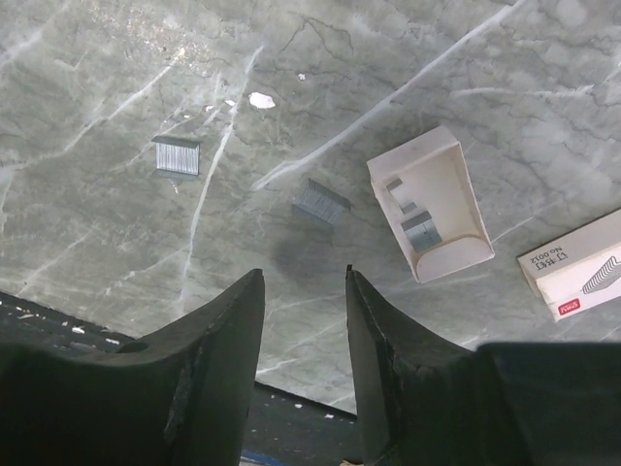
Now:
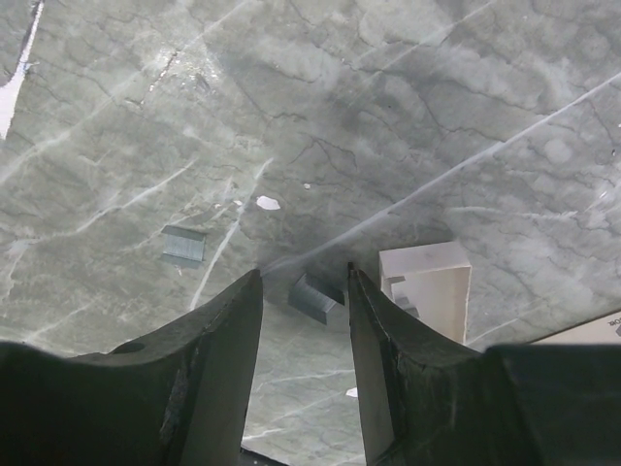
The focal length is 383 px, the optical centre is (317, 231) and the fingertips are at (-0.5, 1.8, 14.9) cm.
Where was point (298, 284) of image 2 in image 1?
[301, 194]
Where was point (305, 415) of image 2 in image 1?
[318, 342]
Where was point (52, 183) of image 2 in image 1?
[31, 96]
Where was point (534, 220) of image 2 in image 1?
[546, 100]
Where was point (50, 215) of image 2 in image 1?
[34, 134]
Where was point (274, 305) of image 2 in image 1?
[278, 219]
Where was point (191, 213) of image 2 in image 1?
[182, 119]
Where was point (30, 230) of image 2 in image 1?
[15, 154]
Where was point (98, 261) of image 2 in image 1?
[90, 184]
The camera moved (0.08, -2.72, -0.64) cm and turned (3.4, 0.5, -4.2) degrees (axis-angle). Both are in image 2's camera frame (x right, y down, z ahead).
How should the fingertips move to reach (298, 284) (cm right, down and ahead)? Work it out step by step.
In image 1: (301, 194)
Lens distortion: small
Corrected for the turn = (301, 194) rotated by (-3.4, -0.5, 4.2) degrees = (300, 216)
Parallax in y = 216 − 284 = -68 px
Pixels from centre = 216 − 231 = -15 px
Depth = (focal length × move down − pixels from centre × move ahead) / parallax = (383 × (-2.72) − (-15) × (-0.64)) / (-68) = (-1041.76 − 9.6) / (-68) = -1051.36 / (-68) = 15.5 cm
Right of the camera = (x − centre x) × depth / focal length = (298 − 317) × 15.5 / 383 = -0.8 cm
Down from the camera = (y − centre y) × depth / focal length = (284 − 231) × 15.5 / 383 = 2.1 cm
From the fingertips = (right, down, depth) − fingertips = (-0.8, 2.1, 15.5) − (-0.5, 1.8, 14.9) = (-0.3, 0.3, 0.6) cm
If I closed now, would that point be between the fingertips? yes
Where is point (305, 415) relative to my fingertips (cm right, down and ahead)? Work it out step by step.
In image 1: (318, 342)
Lens distortion: small
Corrected for the turn = (318, 342) rotated by (-3.4, -0.5, 4.2) degrees = (306, 367)
Parallax in y = 367 − 415 = -48 px
Pixels from centre = 367 − 231 = 136 px
Depth = (focal length × move down − pixels from centre × move ahead) / parallax = (383 × (-2.72) − 136 × (-0.64)) / (-48) = (-1041.76 − (-87.04)) / (-48) = -954.72 / (-48) = 19.9 cm
Right of the camera = (x − centre x) × depth / focal length = (305 − 317) × 19.9 / 383 = -0.6 cm
Down from the camera = (y − centre y) × depth / focal length = (415 − 231) × 19.9 / 383 = 9.6 cm
From the fingertips = (right, down, depth) − fingertips = (-0.6, 9.6, 19.9) − (-0.5, 1.8, 14.9) = (-0.1, 7.8, 5.0) cm
If I closed now, would that point be between the fingertips? no
